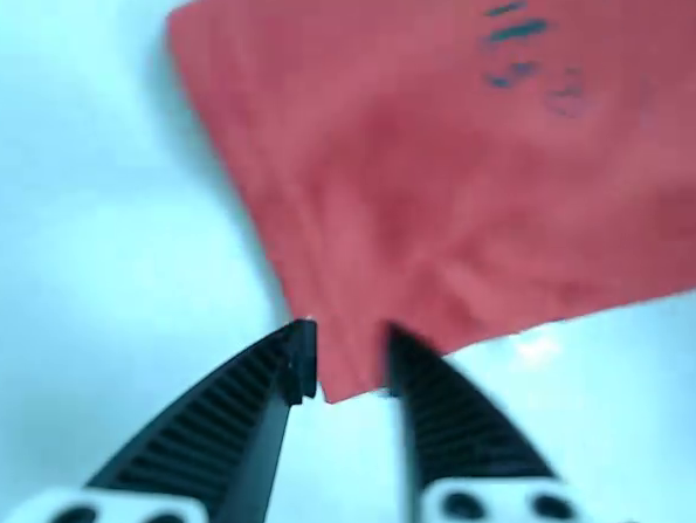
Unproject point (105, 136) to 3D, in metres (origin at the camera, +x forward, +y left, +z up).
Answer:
(0.151, 0.070, 0.036)

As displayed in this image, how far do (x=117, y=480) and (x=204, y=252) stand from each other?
97 mm

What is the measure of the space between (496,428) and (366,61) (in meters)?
0.100

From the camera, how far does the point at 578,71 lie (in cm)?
15.0

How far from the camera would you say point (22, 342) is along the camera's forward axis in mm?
182

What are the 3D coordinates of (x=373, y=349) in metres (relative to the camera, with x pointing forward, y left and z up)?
(0.190, -0.009, -0.032)

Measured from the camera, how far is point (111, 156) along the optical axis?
0.506 feet

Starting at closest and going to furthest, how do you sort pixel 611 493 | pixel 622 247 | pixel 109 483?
pixel 109 483, pixel 622 247, pixel 611 493

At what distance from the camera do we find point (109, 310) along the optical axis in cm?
17.9

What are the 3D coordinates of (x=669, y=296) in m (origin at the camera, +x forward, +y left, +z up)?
(0.186, -0.112, -0.012)

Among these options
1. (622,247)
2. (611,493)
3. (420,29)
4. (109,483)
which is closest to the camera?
(109,483)

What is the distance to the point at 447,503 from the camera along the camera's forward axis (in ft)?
0.253

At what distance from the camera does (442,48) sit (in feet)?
0.475

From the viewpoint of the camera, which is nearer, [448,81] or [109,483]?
[109,483]

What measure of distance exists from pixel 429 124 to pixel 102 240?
10.7 centimetres

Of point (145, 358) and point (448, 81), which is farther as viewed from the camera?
point (145, 358)

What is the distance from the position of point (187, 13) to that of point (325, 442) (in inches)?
6.32

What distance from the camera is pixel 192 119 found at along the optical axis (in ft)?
0.495

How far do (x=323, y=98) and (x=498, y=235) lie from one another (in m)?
0.072

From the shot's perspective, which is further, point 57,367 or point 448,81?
point 57,367

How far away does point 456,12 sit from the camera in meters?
0.141

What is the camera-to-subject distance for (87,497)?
7.5 centimetres
